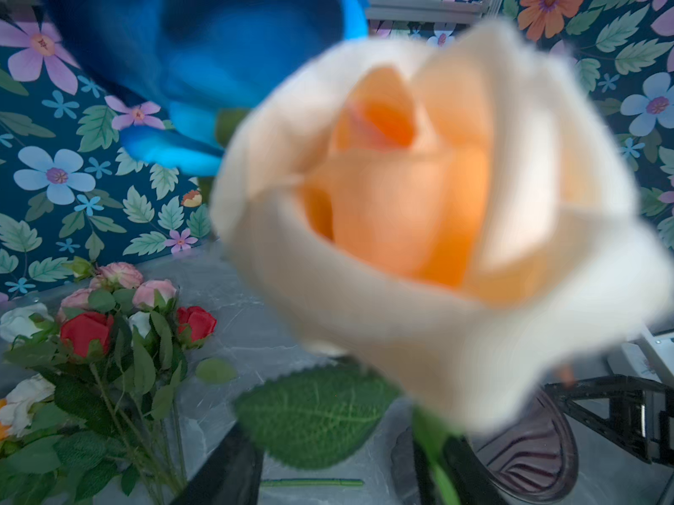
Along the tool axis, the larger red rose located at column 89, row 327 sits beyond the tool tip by 22.1 centimetres.
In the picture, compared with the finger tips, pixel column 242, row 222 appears higher.
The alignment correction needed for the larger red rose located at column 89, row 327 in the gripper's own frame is 32.7 centimetres to the left and 15.3 centimetres down.
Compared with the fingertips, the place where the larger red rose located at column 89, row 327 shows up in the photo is higher.
